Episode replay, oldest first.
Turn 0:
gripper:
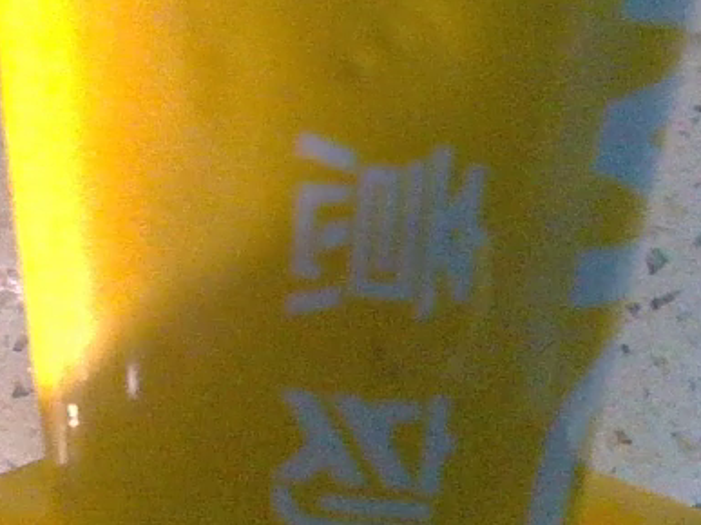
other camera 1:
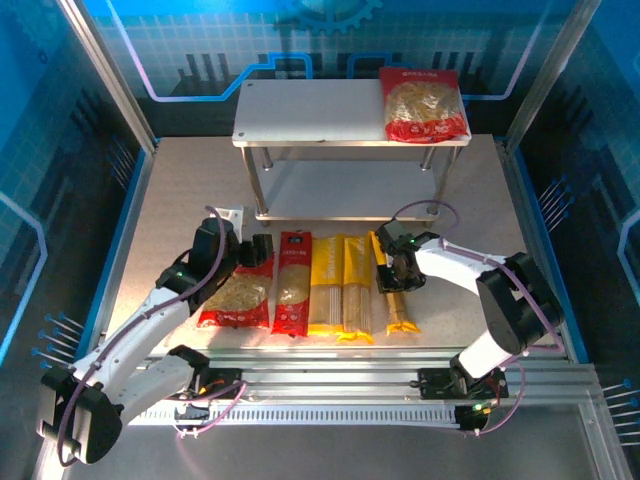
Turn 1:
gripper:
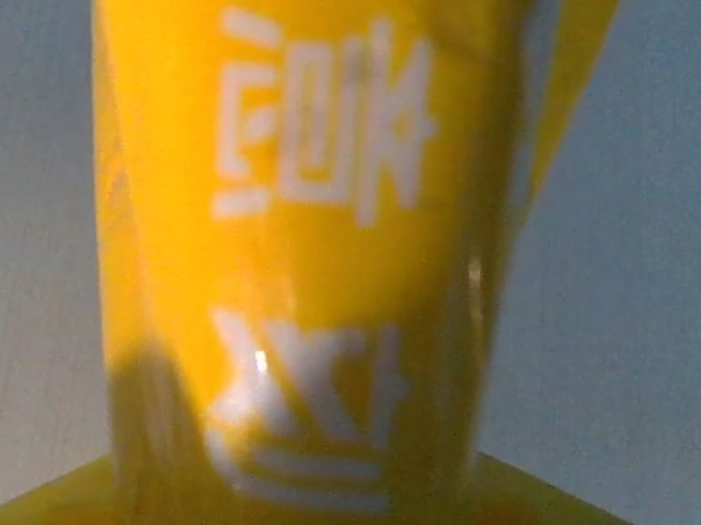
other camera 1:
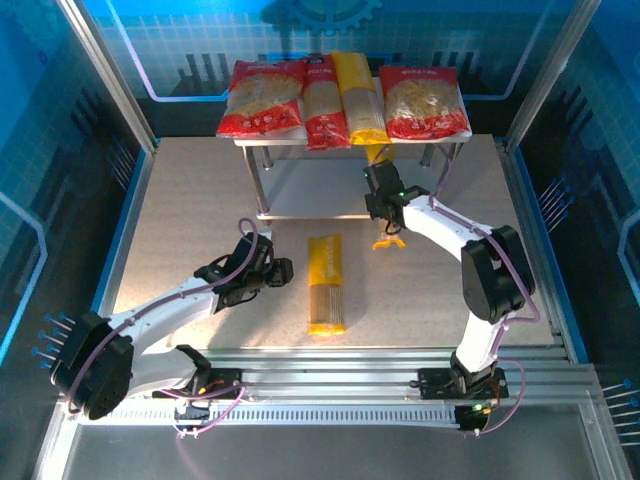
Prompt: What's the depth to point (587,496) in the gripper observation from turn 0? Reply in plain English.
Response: 7.8 centimetres or so.

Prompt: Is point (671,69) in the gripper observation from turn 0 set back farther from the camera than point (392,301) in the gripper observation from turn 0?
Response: yep

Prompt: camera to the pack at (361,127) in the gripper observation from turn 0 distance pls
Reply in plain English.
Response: Around 5.5 centimetres.

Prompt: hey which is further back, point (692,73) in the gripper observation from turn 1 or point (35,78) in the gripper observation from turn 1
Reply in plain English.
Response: Point (692,73) in the gripper observation from turn 1 is farther.

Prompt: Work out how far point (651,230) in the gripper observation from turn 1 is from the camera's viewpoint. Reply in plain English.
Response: 16.1 centimetres from the camera.

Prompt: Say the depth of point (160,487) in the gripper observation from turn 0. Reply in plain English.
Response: Looks like 5.9 centimetres.

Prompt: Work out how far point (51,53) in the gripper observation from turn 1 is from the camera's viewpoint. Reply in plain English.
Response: 13.2 centimetres, roughly.

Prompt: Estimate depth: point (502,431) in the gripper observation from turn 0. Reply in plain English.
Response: Around 6.4 centimetres.

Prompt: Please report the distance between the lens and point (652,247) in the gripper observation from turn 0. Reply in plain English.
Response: Point (652,247) in the gripper observation from turn 0 sits about 8.9 centimetres away.

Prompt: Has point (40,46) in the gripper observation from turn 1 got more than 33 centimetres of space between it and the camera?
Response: nope

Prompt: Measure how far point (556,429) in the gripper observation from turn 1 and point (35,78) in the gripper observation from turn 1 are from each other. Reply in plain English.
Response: Close to 12.4 centimetres.

